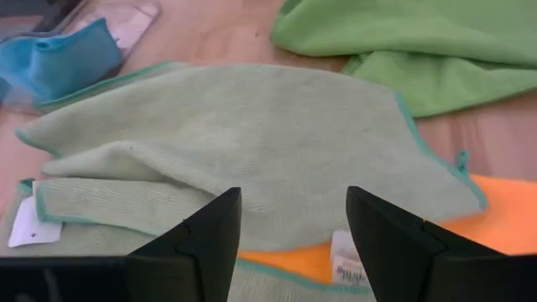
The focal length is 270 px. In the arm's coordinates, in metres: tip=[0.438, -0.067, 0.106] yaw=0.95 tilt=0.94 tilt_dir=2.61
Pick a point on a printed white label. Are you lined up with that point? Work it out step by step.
Printed white label: pixel (346, 268)
Going straight down, the gripper lands at: (304, 256)
Offset right in the picture ≈ 0.027 m
Offset up in the picture ≈ -0.010 m
Picture right, in the arm's axes = (cos(yaw), sin(yaw)) = (cos(0.95), sin(0.95)) = (0.582, 0.813)
Picture up, in the arm's axes = (-sin(yaw), cos(yaw)) = (-0.813, 0.582)
Move = offset right × picture right + offset up × picture up = 0.027 × (0.582, 0.813) + (-0.010) × (-0.813, 0.582) = (0.024, 0.016) m
New position = tip + move = (0.438, -0.067) + (0.024, 0.016) = (0.462, -0.051) m
Length of the move = √(0.024² + 0.016²) = 0.029 m
Lined up (within 0.02 m)? 0.029 ≥ 0.02, so no
